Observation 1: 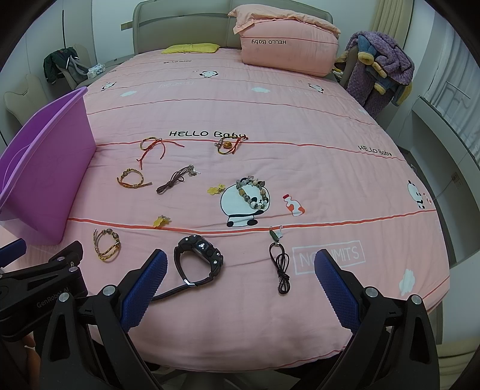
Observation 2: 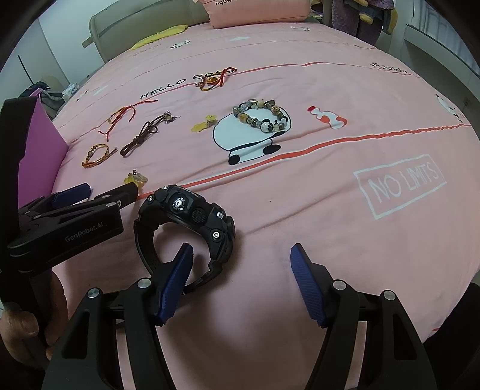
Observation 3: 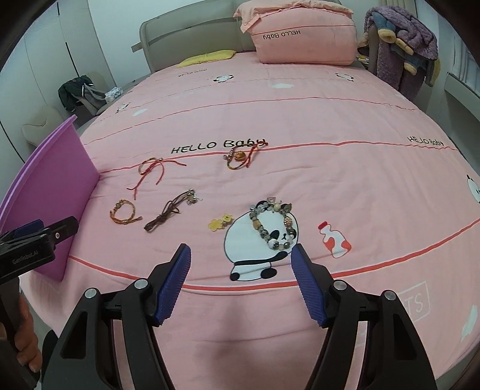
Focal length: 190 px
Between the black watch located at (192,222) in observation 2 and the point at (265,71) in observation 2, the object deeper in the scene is the point at (265,71) in observation 2.
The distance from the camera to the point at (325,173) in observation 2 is 5.6 inches.
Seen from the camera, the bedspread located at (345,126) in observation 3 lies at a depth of 13.8 inches.
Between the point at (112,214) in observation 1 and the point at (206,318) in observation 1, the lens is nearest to the point at (206,318) in observation 1.
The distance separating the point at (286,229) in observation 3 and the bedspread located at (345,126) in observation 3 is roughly 12.1 inches.
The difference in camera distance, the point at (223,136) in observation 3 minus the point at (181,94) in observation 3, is -10.4 inches.
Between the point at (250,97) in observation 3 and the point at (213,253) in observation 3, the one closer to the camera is the point at (213,253) in observation 3.
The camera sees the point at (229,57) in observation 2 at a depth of 13.4 inches.
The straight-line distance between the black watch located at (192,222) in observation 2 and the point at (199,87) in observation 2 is 10.7 inches.
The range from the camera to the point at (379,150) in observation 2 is 5.8 inches.
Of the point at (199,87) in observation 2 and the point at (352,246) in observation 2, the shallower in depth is the point at (352,246) in observation 2.
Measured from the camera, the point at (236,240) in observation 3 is 8.9 inches away.
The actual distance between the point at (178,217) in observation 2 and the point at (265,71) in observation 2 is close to 12.2 inches.
